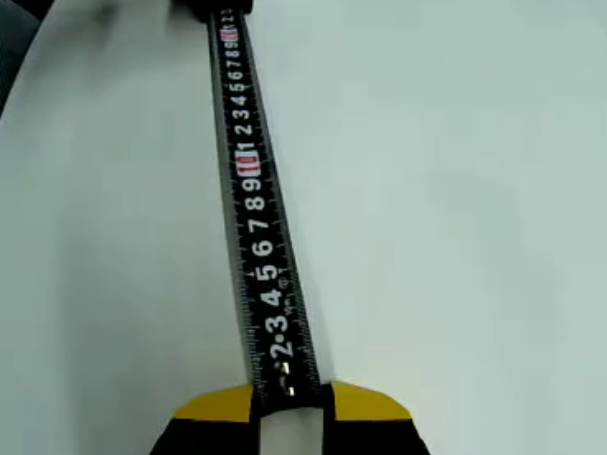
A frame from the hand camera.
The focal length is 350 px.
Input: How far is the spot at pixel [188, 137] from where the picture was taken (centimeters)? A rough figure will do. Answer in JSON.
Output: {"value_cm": 17}
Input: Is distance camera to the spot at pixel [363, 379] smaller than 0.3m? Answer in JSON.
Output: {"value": true}
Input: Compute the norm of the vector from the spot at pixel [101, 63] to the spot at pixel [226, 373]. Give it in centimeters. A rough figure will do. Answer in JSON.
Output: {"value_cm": 22}
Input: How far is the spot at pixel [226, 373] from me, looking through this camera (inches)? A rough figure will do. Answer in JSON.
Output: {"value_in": 5}
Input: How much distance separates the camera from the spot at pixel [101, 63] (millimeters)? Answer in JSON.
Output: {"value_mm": 200}
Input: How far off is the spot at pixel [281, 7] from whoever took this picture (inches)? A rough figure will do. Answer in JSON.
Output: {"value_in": 8}
